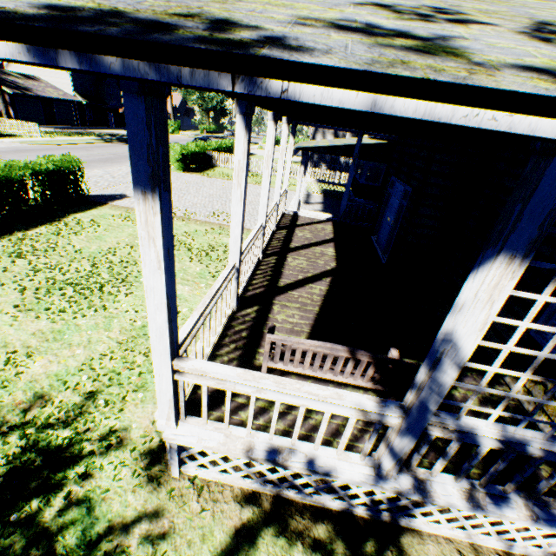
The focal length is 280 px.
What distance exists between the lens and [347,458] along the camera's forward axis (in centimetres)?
312

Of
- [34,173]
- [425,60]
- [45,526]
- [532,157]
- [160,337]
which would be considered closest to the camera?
[425,60]

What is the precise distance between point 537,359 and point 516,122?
6.60 ft

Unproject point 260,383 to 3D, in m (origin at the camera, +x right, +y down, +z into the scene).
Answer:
(-0.18, 1.04, 2.75)

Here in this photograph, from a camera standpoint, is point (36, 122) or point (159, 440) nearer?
point (159, 440)

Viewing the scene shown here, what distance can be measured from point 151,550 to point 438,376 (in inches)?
141

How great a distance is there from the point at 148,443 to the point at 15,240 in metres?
8.62

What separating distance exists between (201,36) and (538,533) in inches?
223

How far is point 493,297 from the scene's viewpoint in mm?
1938

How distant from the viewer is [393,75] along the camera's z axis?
0.98m

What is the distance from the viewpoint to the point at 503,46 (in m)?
1.46

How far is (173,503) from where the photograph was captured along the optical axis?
11.4 feet

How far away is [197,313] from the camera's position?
3.50m

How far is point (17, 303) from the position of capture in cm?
628

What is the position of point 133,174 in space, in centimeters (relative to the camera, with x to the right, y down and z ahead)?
(-99, -71, 191)

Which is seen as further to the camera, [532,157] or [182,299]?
[182,299]

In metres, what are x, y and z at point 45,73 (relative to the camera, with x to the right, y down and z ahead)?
(-33.52, -29.51, 40.09)

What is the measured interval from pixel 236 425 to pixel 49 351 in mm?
4233

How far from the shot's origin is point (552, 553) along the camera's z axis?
3.45 metres

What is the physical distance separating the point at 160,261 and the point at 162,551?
324 centimetres

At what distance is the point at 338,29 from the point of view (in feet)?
4.72

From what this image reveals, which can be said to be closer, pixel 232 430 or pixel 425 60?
pixel 425 60

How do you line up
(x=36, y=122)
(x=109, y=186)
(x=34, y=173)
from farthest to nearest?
(x=36, y=122) > (x=109, y=186) > (x=34, y=173)
